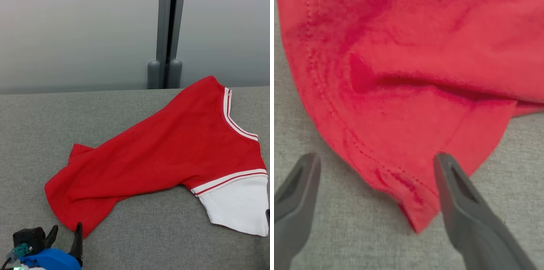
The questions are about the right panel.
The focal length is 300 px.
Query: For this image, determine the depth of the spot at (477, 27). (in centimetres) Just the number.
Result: 19.0
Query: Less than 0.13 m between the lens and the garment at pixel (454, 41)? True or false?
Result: False
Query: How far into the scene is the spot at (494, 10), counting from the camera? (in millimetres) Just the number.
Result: 201
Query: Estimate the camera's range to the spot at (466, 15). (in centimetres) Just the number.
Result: 19.1
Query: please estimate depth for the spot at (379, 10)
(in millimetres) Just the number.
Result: 154
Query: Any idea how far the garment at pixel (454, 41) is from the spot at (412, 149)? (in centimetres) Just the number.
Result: 7.5
